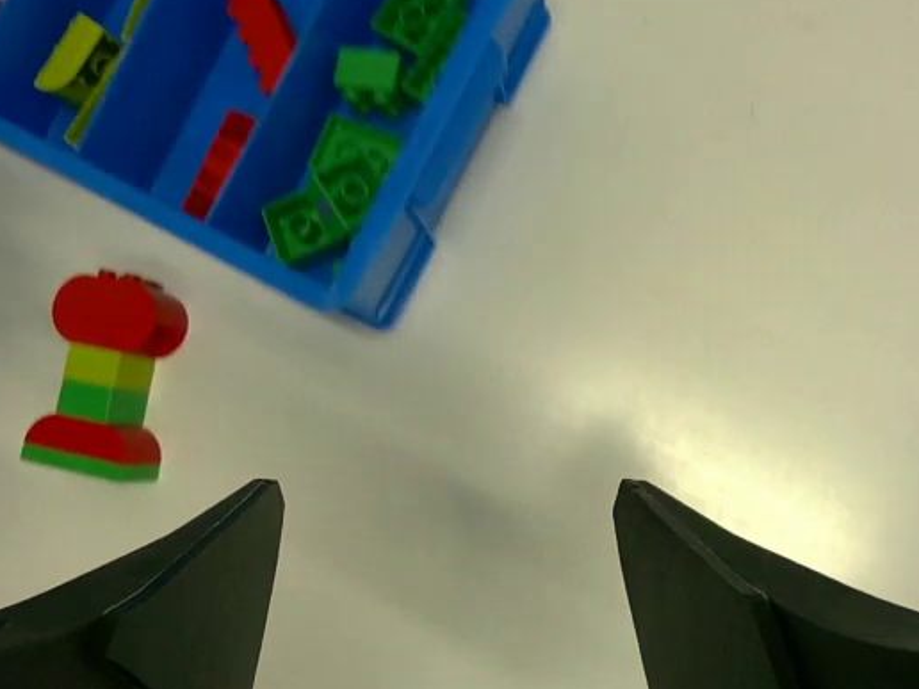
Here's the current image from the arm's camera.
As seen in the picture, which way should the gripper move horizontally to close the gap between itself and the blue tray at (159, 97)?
Left
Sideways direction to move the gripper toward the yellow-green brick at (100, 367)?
Left
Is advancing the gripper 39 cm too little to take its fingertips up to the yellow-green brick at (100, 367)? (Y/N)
N
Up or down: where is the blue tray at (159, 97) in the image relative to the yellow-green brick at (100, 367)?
Up
